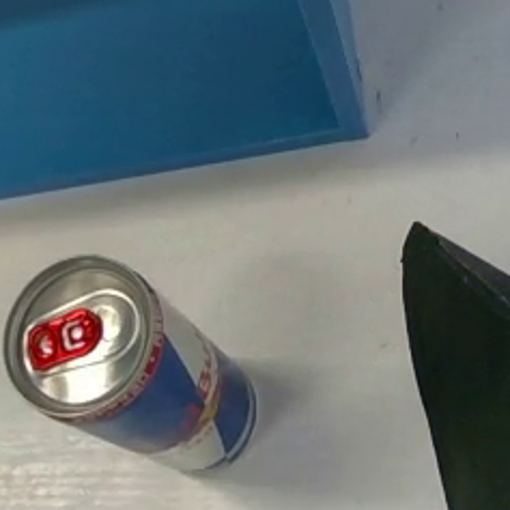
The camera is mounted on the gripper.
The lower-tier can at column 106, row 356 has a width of 4.8 cm.
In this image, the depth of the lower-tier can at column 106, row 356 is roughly 25.7 cm.
